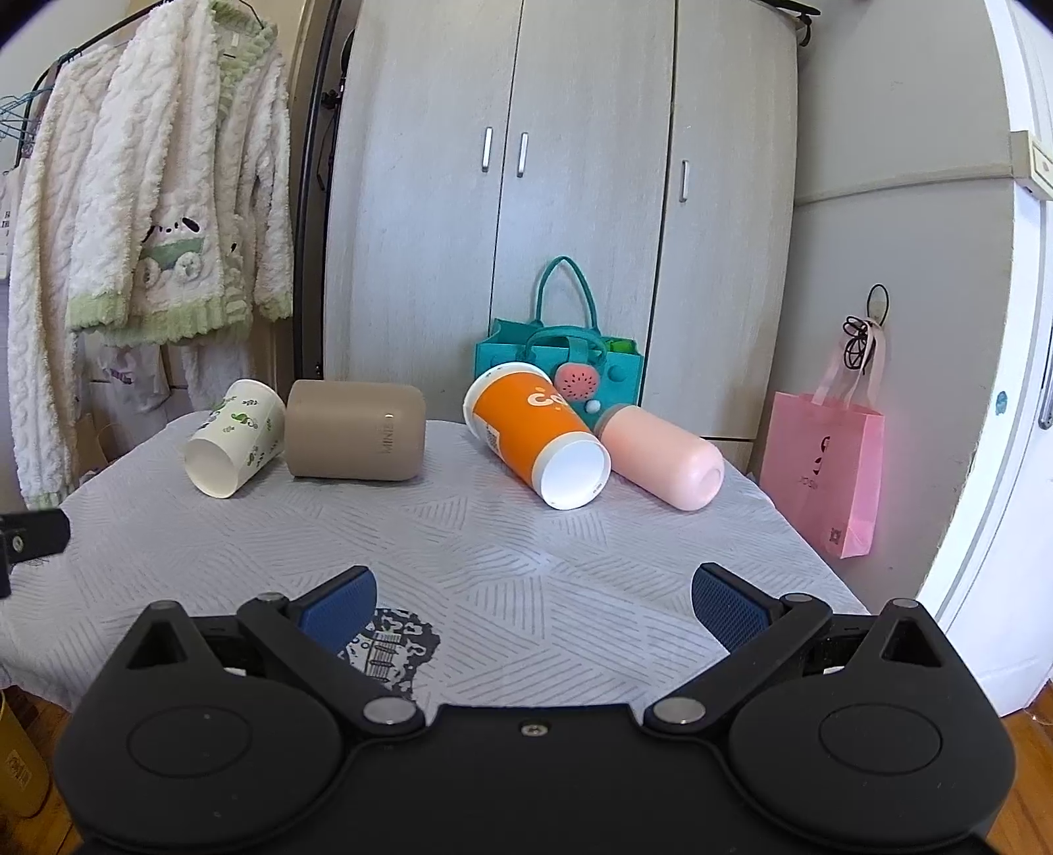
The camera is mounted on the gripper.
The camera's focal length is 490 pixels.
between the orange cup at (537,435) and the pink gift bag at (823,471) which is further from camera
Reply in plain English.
Between the orange cup at (537,435) and the pink gift bag at (823,471), the more distant from the lens is the pink gift bag.
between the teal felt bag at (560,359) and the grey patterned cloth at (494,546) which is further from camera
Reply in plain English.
Between the teal felt bag at (560,359) and the grey patterned cloth at (494,546), the more distant from the lens is the teal felt bag.
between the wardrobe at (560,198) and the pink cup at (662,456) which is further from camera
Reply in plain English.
Between the wardrobe at (560,198) and the pink cup at (662,456), the more distant from the lens is the wardrobe.
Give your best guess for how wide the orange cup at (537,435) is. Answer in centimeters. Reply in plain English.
The span of the orange cup at (537,435) from edge to edge is 7.0 centimeters.
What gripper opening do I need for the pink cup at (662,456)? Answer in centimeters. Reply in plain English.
The pink cup at (662,456) is approximately 5.8 centimeters in width.
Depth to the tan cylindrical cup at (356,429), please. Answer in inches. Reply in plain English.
The tan cylindrical cup at (356,429) lies at roughly 13.1 inches from the camera.
